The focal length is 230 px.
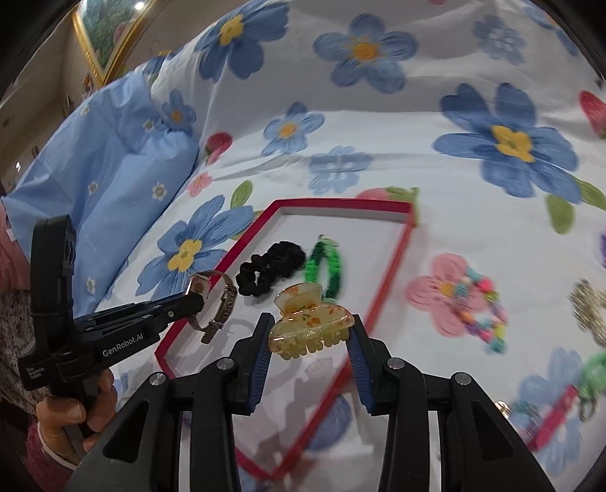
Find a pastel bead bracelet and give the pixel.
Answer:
(481, 314)

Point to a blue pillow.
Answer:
(114, 167)

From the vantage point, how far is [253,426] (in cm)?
16.0

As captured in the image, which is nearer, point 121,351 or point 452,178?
point 121,351

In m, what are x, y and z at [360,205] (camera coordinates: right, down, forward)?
(0.063, -0.066, 0.275)

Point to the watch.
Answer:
(216, 303)

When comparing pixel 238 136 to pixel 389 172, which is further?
pixel 238 136

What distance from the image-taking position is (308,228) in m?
0.31

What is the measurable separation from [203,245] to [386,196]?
30.3cm

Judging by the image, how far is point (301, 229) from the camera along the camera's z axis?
315 mm

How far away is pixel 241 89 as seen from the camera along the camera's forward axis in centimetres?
41.0

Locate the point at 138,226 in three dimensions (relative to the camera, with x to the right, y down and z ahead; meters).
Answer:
(-0.445, -0.086, 0.491)

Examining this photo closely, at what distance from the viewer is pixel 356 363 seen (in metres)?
0.09

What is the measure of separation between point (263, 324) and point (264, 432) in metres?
0.12

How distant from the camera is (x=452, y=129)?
0.29 meters

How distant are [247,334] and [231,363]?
16.8 centimetres

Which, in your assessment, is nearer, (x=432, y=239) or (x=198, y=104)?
(x=432, y=239)

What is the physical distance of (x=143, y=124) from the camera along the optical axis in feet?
1.80

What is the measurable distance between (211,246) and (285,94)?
0.34 meters

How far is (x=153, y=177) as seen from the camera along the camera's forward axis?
1.653 ft
